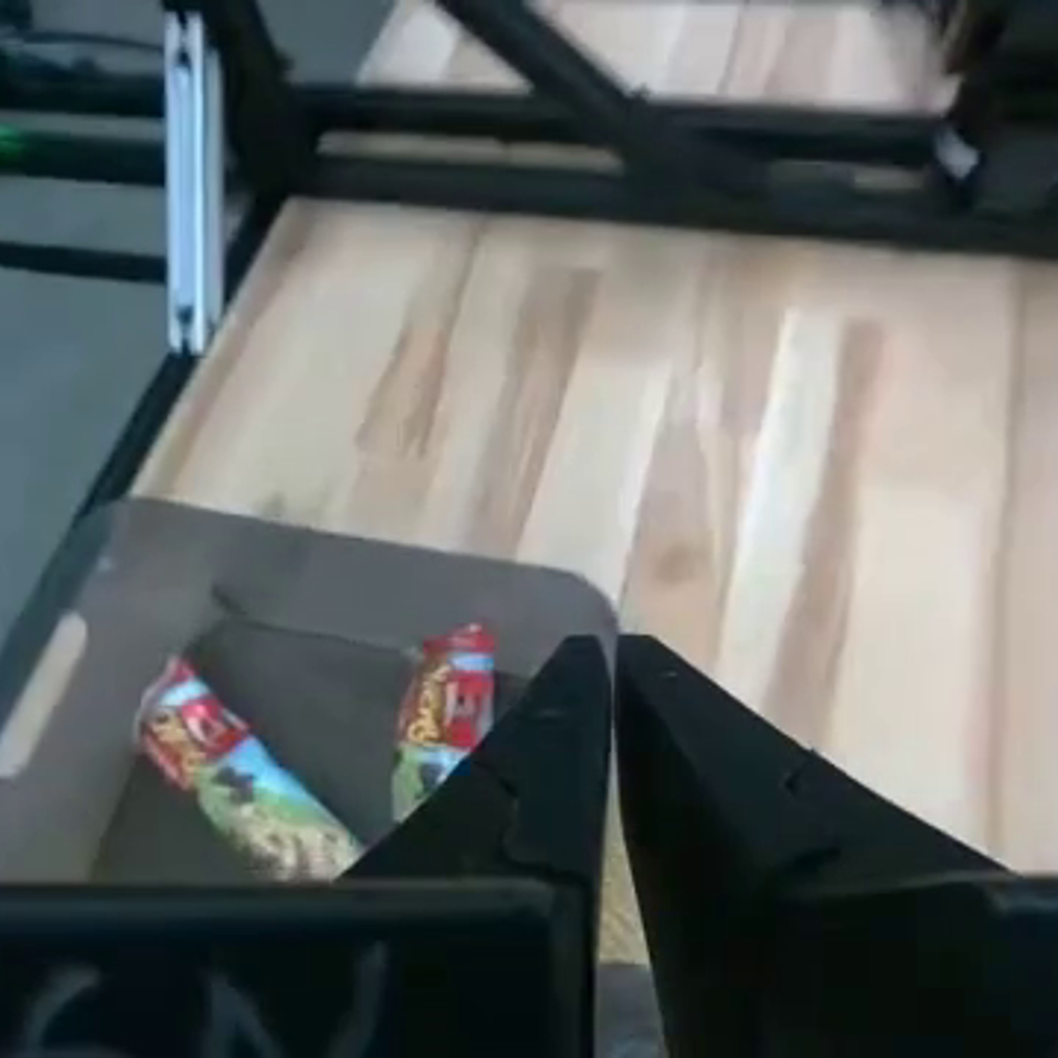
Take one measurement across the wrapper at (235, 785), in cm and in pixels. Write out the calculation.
Real size ≈ 2.9 cm
Edge pixels: (206, 814), (269, 753)
Size in pixels = √((269 − 206)² + (814 − 753)²) = 88 px
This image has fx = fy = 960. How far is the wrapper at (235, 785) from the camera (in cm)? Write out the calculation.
Depth = focal length × real size ÷ size in pixels = 960 × 2.9 ÷ 88 = 31.6 cm
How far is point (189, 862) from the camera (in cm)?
34.7
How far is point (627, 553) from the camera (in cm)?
38.7
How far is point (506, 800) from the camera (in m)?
0.07
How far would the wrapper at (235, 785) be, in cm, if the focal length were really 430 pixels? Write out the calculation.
Depth = focal length × real size ÷ size in pixels = 430 × 2.9 ÷ 88 = 14.2 cm
